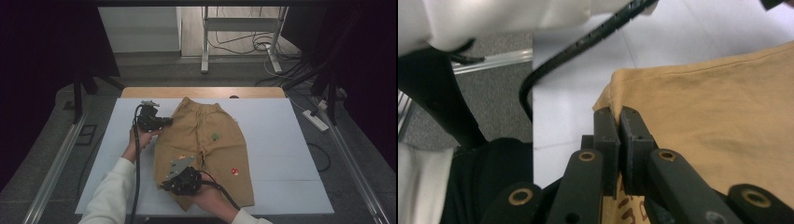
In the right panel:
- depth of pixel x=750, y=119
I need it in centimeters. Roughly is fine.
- Somewhere near 13 centimeters.
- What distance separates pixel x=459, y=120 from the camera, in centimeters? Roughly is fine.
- Maybe 34 centimeters.
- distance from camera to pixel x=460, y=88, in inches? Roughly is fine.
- It's roughly 41 inches from the lens.
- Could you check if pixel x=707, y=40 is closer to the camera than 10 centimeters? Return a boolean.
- False
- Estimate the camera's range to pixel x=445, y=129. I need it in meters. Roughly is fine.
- Roughly 0.36 meters.
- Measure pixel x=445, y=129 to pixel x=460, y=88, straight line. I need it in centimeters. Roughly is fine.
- Around 81 centimeters, point to point.
